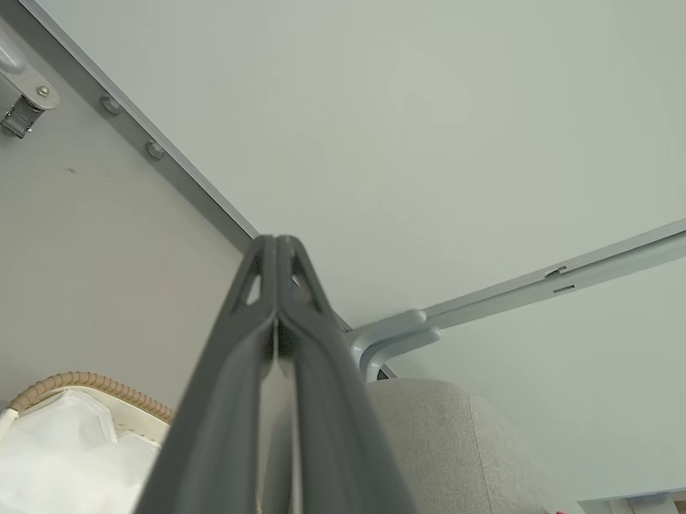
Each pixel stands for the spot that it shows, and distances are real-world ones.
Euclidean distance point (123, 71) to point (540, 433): 1279 mm.
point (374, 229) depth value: 817 mm.
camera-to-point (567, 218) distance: 789 mm.
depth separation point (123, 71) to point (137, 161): 117 mm.
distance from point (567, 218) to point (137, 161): 755 mm.
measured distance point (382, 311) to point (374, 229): 220 mm.
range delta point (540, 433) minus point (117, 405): 828 mm.
